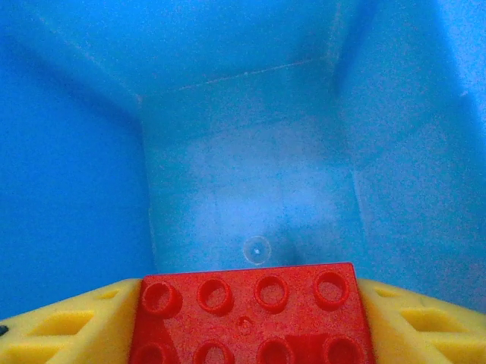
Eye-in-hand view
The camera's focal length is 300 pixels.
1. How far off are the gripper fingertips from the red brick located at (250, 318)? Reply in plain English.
About 17 mm from the red brick located at (250, 318).
